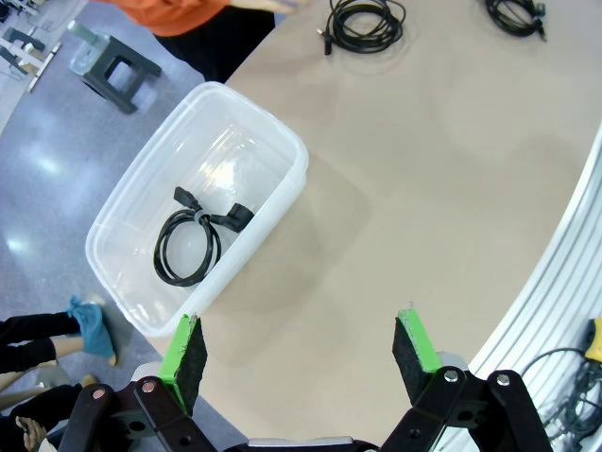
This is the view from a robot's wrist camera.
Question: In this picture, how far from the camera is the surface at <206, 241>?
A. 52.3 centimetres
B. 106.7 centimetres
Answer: A

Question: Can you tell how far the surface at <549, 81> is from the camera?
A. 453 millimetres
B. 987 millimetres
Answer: A

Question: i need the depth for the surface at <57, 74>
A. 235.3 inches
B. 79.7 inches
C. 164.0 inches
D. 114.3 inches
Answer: B

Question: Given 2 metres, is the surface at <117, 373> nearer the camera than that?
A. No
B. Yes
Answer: B

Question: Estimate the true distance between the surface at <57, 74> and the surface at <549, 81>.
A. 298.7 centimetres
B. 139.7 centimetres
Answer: A

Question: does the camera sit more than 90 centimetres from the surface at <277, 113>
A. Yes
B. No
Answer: B

